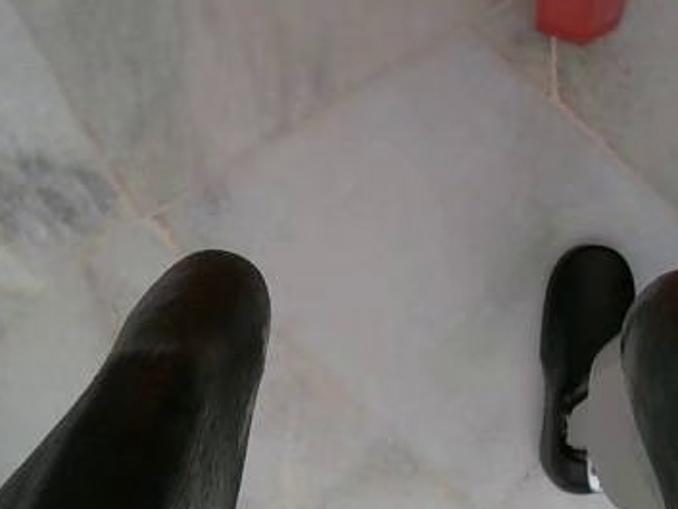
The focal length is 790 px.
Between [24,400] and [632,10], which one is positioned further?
[24,400]

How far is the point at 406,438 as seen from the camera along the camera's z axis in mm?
644

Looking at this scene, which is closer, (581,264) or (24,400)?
(581,264)

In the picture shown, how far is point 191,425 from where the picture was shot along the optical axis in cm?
6.9

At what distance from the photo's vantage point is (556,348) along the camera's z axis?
1.968 feet

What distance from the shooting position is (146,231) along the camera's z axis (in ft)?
2.215

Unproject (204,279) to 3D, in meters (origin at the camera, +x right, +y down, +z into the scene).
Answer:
(-0.016, 0.003, 0.097)

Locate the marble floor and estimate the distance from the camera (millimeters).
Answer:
(350, 162), 643 millimeters

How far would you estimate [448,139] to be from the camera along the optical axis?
2.065 ft

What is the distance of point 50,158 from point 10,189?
46 mm

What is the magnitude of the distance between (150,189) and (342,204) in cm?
16.4

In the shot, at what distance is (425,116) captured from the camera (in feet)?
2.072

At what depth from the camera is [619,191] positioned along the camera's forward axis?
2.002 ft

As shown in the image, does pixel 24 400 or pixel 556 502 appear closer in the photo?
pixel 556 502

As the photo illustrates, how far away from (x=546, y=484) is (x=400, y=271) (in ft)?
0.693

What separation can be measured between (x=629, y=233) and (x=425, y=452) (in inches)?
9.57

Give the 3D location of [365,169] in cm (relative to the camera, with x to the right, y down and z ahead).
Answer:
(2.2, -6.9, 64.1)

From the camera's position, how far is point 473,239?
2.066ft
